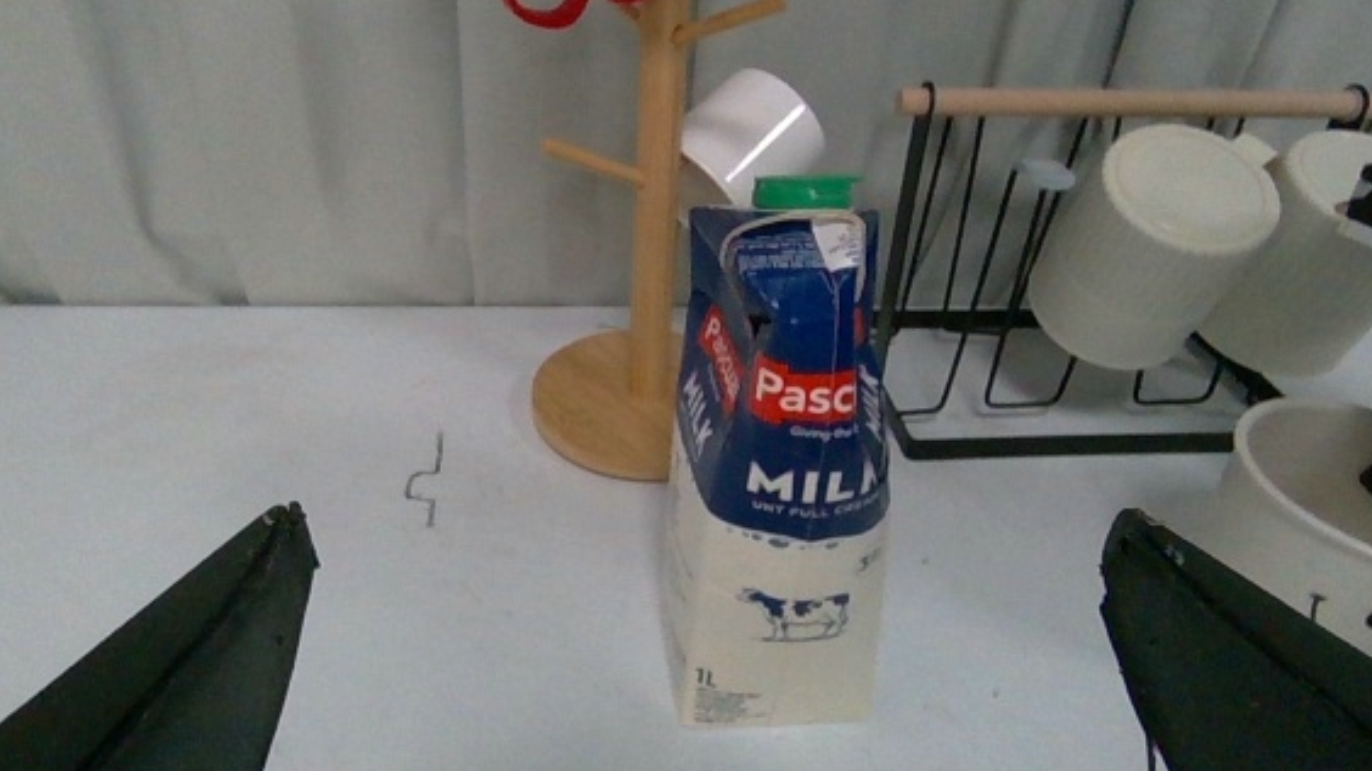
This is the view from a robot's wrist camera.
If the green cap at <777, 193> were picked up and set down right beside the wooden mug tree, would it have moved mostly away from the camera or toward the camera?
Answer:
away from the camera
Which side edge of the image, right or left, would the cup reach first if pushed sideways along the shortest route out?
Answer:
right
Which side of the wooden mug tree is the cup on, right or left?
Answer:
right
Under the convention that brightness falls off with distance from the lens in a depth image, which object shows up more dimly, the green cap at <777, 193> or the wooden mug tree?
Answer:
the wooden mug tree
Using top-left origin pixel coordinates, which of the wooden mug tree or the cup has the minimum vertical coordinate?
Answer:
the cup
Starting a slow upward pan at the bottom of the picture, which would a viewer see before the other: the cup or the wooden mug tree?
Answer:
the wooden mug tree
